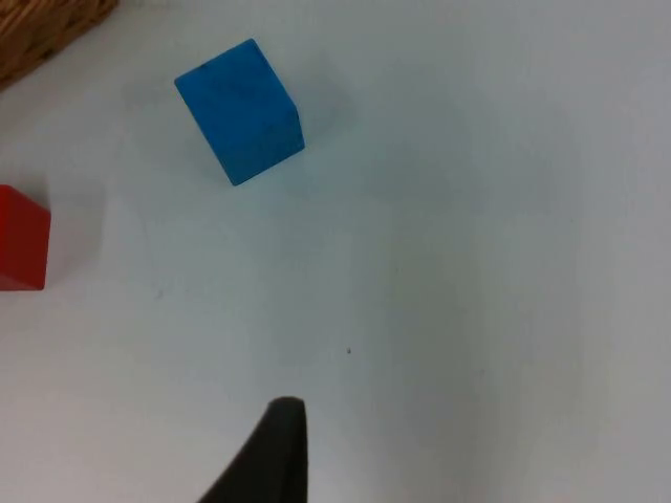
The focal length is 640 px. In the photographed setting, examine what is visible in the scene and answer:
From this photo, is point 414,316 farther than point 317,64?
No

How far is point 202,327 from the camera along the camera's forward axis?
363 millimetres

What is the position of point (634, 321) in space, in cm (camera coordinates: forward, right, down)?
(35.5, 16.5, 2.8)

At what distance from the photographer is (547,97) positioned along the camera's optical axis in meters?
0.39

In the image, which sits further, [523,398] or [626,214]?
[626,214]

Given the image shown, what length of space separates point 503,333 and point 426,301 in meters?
0.05

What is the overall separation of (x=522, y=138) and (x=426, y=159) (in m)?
0.06

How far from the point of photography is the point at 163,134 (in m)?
0.39

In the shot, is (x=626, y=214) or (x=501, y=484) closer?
(x=501, y=484)

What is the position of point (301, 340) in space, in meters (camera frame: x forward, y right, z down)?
(0.359, -0.018, 0.040)

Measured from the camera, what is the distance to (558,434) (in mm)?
341

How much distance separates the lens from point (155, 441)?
0.35 metres

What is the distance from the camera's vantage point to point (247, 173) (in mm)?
375

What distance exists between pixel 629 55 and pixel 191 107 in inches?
10.48

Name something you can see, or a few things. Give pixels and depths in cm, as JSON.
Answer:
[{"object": "blue cube", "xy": [242, 110], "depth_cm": 34.2}, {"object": "red cube", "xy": [20, 253], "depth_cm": 34.6}, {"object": "basket", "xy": [43, 33], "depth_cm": 37.6}]

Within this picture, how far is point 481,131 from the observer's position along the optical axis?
15.21 inches

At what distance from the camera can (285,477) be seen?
3.33 inches

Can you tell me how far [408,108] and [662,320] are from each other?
18.9cm
